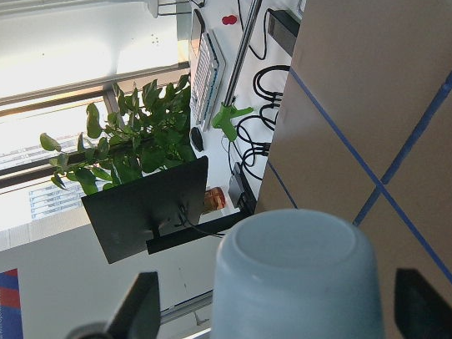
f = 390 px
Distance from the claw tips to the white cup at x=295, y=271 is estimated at 1.8 in.
